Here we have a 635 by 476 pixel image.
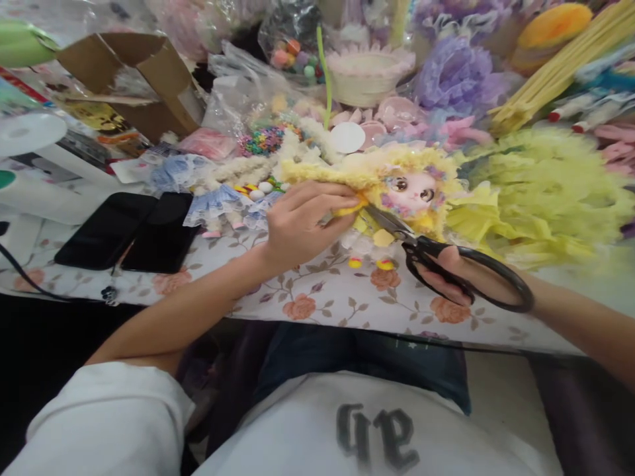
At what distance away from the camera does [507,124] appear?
0.285 metres

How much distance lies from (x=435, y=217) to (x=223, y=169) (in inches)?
11.90

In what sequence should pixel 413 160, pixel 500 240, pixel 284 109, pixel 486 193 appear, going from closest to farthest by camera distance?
1. pixel 413 160
2. pixel 486 193
3. pixel 500 240
4. pixel 284 109

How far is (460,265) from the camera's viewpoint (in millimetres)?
153

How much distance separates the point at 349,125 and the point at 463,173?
204 millimetres

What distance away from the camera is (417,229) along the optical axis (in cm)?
21.4

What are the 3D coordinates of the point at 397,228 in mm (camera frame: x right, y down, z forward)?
(78, -12, 195)

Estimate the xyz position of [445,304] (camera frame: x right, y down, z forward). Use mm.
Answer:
(160, 110, 248)

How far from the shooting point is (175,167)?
0.309 metres

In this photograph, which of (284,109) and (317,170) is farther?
(284,109)

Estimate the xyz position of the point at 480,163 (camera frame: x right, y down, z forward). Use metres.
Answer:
(0.248, -0.151, 0.301)

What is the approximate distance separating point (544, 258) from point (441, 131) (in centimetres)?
26.3

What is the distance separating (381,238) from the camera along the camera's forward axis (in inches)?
8.13

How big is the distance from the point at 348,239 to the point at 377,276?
0.330 feet

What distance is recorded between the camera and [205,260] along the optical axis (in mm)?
296

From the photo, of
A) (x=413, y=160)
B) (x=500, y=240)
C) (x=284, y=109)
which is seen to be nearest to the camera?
(x=413, y=160)

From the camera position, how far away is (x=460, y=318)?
0.243 meters

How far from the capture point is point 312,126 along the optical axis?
0.303m

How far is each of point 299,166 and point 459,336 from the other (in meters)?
0.320

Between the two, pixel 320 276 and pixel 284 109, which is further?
pixel 284 109

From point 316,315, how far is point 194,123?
43.8 centimetres

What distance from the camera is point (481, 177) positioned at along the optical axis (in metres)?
0.300
